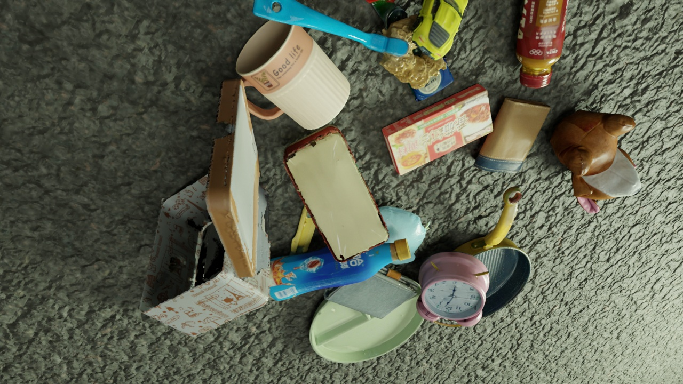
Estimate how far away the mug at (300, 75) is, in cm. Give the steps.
Edges: (251, 36), (343, 107)
Real size: about 13.3 cm
Size in pixels = sqrt((343 - 251)^2 + (107 - 36)^2) = 116 px
Focal length: about 490 px
Depth = focal length * real size / size in pixels = 490 * 13.3 / 116 = 56.2 cm
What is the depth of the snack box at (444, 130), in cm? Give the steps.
Edges: (389, 153), (489, 105)
Real size: about 15.7 cm
Size in pixels = sqrt((489 - 389)^2 + (153 - 105)^2) = 111 px
Depth = focal length * real size / size in pixels = 490 * 15.7 / 111 = 69.3 cm
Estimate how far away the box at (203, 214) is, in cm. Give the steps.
Edges: (241, 81), (187, 334)
Real size: about 29.2 cm
Size in pixels = sqrt((241 - 187)^2 + (334 - 81)^2) = 259 px
Depth = focal length * real size / size in pixels = 490 * 29.2 / 259 = 55.2 cm
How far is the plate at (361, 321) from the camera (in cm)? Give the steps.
Edges: (308, 336), (418, 295)
Real size: about 21.5 cm
Size in pixels = sqrt((418 - 308)^2 + (336 - 295)^2) = 117 px
Depth = focal length * real size / size in pixels = 490 * 21.5 / 117 = 90.0 cm
